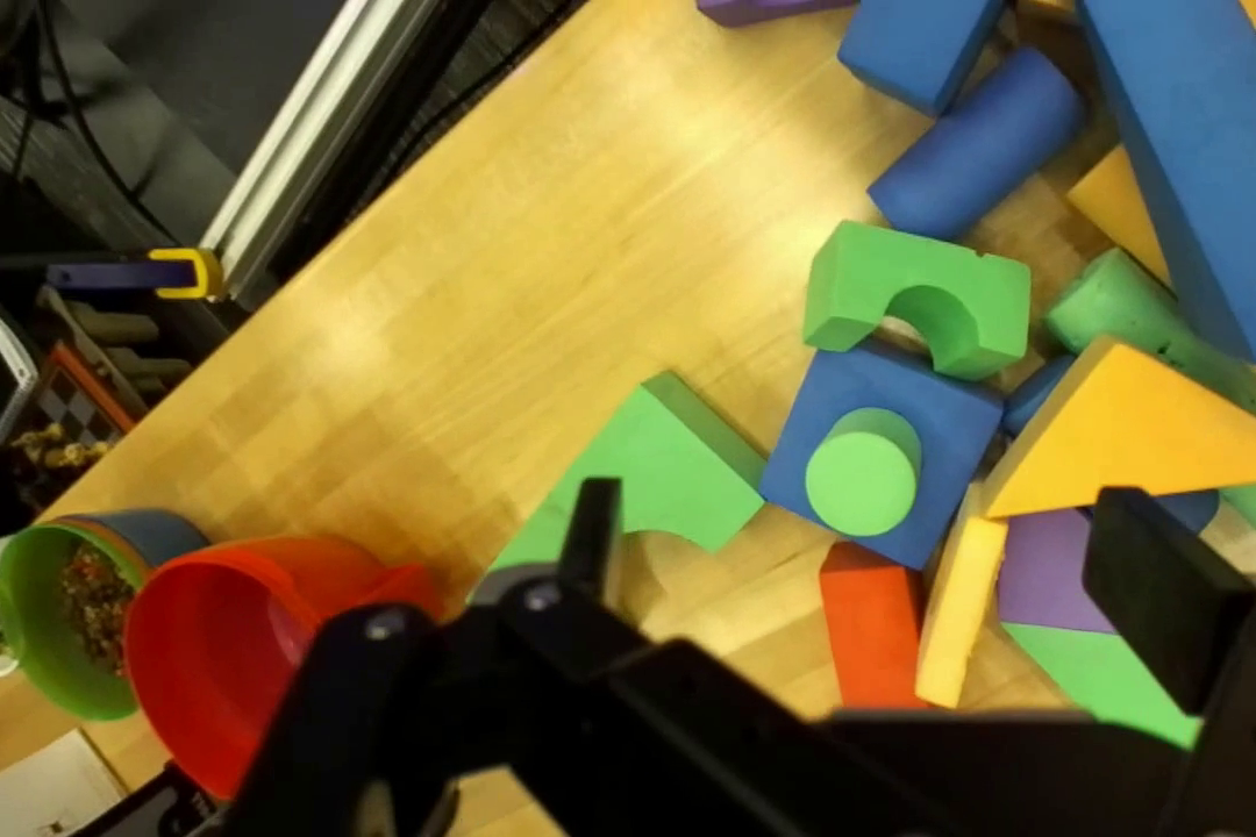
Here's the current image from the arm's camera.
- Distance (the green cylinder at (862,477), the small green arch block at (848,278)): 71 mm
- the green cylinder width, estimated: 39 mm
